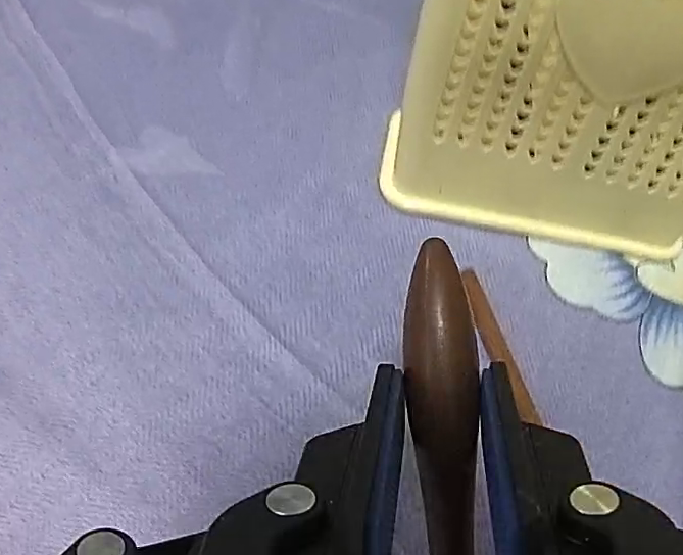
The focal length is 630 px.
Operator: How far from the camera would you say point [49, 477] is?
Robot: Estimated at 16.6 centimeters.
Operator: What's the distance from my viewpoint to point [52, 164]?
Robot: Approximately 23.7 centimeters.
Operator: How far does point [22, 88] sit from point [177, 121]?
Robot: Approximately 8.6 centimeters.
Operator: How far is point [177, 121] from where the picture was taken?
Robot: 25.8 centimeters or so.
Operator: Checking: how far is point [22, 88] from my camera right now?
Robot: The depth is 26.3 centimeters.
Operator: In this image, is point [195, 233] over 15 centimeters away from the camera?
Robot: Yes.
